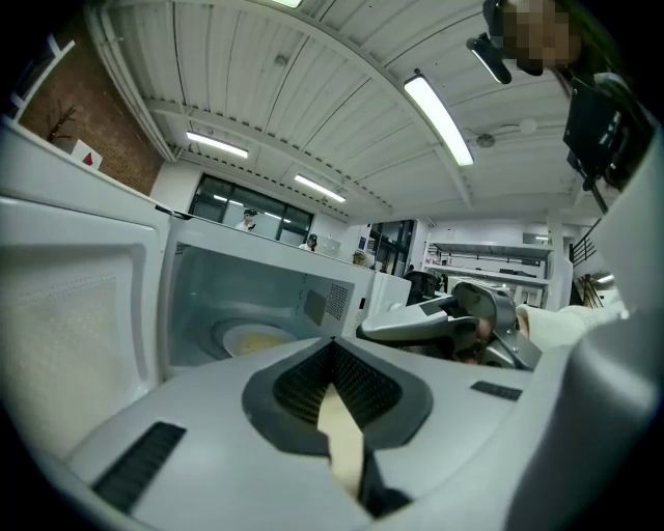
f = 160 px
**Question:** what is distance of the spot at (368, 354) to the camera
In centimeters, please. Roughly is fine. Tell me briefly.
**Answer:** The range from the camera to the spot at (368, 354) is 8 cm.

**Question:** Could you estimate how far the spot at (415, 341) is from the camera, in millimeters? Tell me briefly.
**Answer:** Relative to the camera, the spot at (415, 341) sits at a depth of 98 mm.

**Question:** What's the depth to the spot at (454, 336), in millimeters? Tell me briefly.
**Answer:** The depth of the spot at (454, 336) is 96 mm.

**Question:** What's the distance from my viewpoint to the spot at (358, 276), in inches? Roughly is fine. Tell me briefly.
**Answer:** The range from the camera to the spot at (358, 276) is 5 in.

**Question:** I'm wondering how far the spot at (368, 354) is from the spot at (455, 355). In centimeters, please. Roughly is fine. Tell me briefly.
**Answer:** The spot at (455, 355) and the spot at (368, 354) are 8 cm apart.

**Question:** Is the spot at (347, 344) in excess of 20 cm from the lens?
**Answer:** No.

